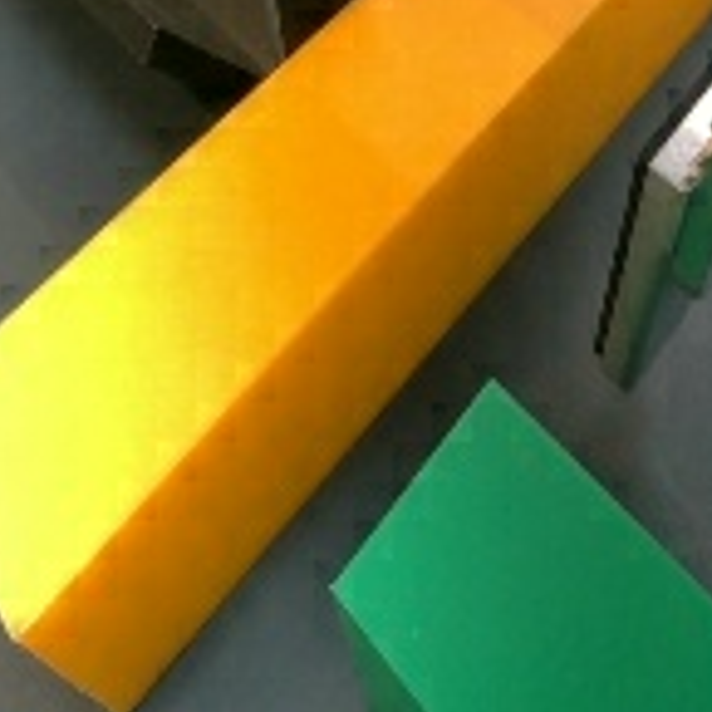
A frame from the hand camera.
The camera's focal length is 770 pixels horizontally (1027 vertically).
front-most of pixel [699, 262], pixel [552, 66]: pixel [699, 262]
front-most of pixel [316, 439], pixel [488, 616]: pixel [488, 616]
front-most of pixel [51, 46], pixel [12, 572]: pixel [12, 572]
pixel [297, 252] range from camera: 126 millimetres
